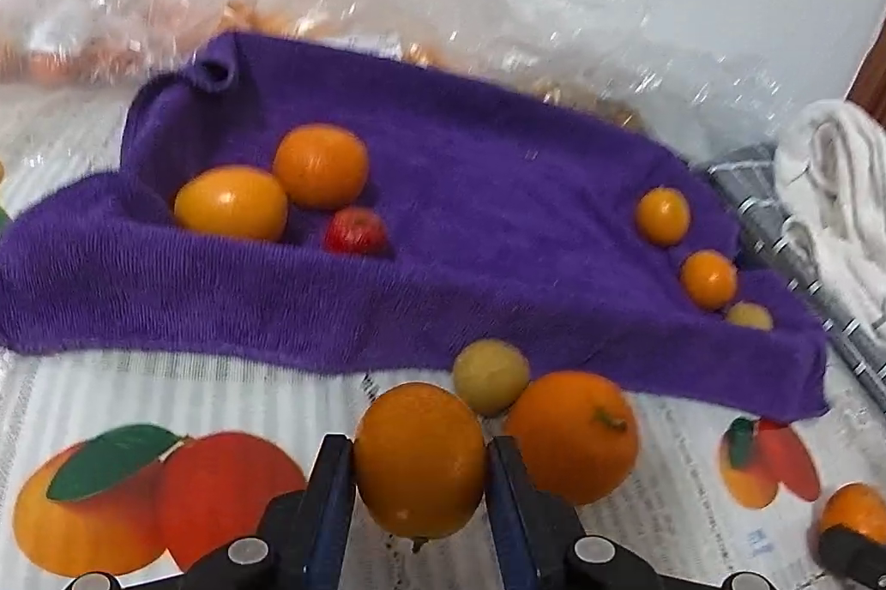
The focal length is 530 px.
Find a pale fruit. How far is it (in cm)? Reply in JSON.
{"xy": [491, 373], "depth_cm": 16.1}
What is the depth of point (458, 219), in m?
0.247
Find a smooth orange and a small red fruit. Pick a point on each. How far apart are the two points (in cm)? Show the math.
Smooth orange: at (320, 160), depth: about 20.4 cm
Small red fruit: at (358, 230), depth: about 19.0 cm
Offset in the image plane: about 3.6 cm
Depth offset = 20.4 - 19.0 = 1.4 cm
Straight-line distance = sqrt(offset in the image plane^2 + depth offset^2) = sqrt(3.6^2 + 1.4^2) = 3.9 cm
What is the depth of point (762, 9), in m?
0.407
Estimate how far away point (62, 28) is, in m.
0.222
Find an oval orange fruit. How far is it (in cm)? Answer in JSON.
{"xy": [244, 202], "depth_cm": 17.1}
